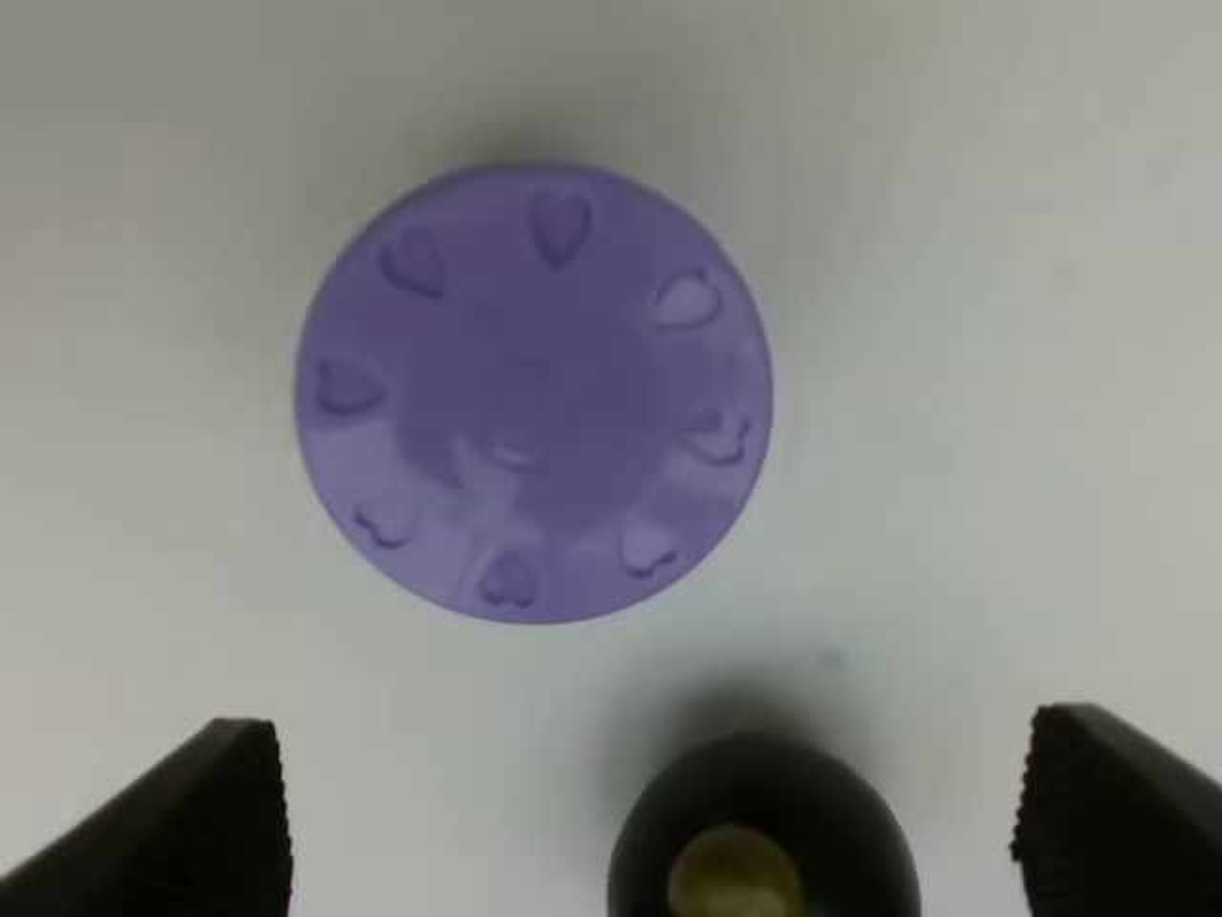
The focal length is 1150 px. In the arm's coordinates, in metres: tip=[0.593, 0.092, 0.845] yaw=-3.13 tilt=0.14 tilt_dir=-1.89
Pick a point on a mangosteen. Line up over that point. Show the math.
Mangosteen: at (764, 849)
Where the gripper would land: (623, 554)
Gap right in the picture ≈ 0.024 m
Gap up in the picture ≈ -0.057 m
Picture right, in the arm's axes = (cos(yaw), sin(yaw)) = (cos(-3.13), sin(-3.13)) = (-1.000, -0.012)
Picture up, in the arm's axes = (-sin(yaw), cos(yaw)) = (0.012, -1.000)
Move = gap right × picture right + gap up × picture up = 0.024 × (-1.000, -0.012) + (-0.057) × (0.012, -1.000) = (-0.025, 0.057) m
Target = tip + move = (0.593, 0.092) + (-0.025, 0.057) = (0.568, 0.149) m
Distance to move = √((-0.025)² + 0.057²) = 0.062 m
Lined up to begin with (within 0.02 m)? 0.062 ≥ 0.02, so no
